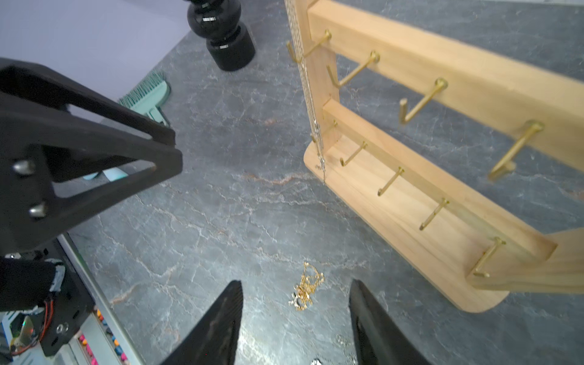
The distance separating the hook at (441, 82) from the fingertips is 11.9 cm.
The distance separating the jewelry display stand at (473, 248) from the fingertips is 21.2 cm.
